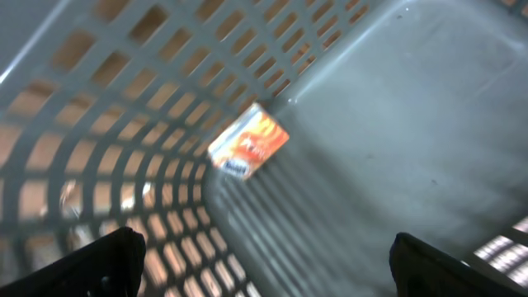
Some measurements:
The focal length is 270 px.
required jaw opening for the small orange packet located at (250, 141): 7.5 cm
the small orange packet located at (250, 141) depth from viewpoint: 27.7 cm
